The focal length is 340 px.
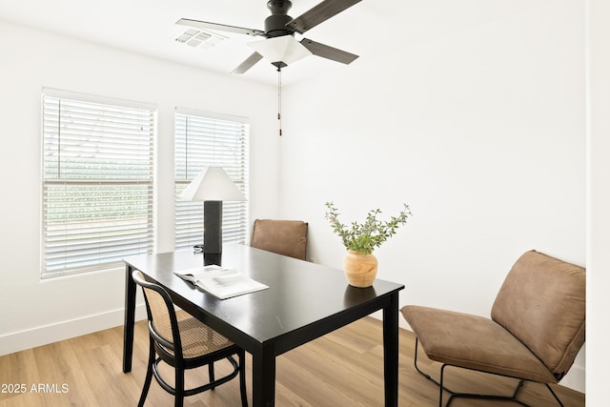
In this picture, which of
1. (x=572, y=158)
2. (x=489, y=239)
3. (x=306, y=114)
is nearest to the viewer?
(x=572, y=158)

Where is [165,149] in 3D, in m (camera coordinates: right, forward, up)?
(-1.44, 3.46, 0.56)

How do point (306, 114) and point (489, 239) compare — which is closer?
point (489, 239)

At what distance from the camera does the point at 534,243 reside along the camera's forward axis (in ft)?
7.86

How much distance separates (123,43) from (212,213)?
5.87 ft

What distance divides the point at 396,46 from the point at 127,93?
253 centimetres

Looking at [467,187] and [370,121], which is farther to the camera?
[370,121]

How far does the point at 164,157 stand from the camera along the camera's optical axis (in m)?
3.46

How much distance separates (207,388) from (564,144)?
2.64 metres

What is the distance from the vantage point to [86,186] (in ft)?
9.91

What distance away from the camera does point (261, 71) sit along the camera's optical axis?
3752 millimetres

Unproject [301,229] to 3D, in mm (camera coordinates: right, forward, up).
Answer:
(-39, 3961, -303)

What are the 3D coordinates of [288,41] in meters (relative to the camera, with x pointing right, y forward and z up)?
(-0.09, 1.88, 0.90)

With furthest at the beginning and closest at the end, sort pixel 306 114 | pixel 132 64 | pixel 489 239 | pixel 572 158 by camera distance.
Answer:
pixel 306 114 > pixel 132 64 > pixel 489 239 > pixel 572 158

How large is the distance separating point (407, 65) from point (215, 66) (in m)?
1.95

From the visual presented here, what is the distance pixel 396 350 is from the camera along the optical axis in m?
1.80

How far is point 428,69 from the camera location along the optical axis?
2.94 metres

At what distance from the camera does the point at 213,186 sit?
2406mm

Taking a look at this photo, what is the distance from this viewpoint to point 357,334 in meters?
3.08

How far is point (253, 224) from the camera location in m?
4.21

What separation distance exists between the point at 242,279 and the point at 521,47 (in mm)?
2504

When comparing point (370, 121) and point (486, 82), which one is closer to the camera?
point (486, 82)

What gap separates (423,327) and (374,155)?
1.79 meters
